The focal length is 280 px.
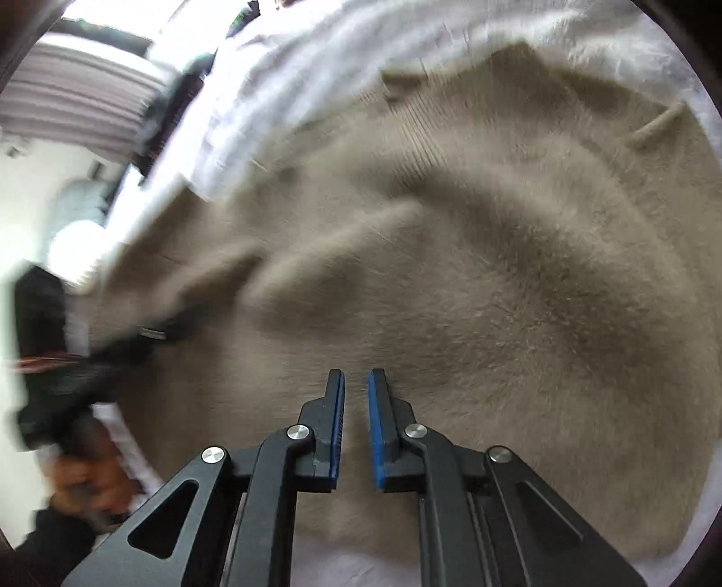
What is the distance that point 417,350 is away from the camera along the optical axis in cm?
12.9

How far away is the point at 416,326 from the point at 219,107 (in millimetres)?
526

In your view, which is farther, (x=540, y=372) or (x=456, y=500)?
(x=540, y=372)

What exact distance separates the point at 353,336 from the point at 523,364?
8.6cm

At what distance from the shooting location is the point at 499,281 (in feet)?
0.379

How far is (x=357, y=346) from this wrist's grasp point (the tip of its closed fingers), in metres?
0.022

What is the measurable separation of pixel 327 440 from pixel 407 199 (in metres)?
0.123

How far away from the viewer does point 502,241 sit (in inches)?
4.49

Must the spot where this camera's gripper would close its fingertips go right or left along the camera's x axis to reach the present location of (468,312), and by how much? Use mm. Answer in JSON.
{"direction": "right", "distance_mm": 51}

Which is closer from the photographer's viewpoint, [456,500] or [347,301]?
[456,500]

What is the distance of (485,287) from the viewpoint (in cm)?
11.8

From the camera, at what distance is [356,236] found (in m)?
0.149

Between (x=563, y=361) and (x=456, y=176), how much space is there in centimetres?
10.3

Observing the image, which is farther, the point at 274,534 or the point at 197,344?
the point at 197,344

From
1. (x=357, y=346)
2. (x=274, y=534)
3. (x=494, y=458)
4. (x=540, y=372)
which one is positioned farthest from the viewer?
(x=357, y=346)

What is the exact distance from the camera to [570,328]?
9.6cm

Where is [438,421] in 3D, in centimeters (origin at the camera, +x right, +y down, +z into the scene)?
(3.8, 5.2, 11.7)

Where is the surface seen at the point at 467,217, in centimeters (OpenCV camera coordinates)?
(5.5, -4.4, 12.4)

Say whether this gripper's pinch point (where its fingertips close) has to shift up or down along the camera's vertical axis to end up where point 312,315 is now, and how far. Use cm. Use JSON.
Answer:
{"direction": "up", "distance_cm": 3.2}

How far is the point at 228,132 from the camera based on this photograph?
11.90 inches

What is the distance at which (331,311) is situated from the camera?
0.152 meters

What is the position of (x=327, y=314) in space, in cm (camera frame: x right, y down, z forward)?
(-1.5, 0.4, 15.3)

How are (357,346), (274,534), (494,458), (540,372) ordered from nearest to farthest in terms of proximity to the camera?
(274,534) < (494,458) < (540,372) < (357,346)

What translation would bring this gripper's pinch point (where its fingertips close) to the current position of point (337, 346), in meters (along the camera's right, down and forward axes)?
(-0.010, -0.016, 0.019)

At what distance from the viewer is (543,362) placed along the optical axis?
0.101m

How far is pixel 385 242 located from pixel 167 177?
56.0 centimetres

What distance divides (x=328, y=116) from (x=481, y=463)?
0.242 meters
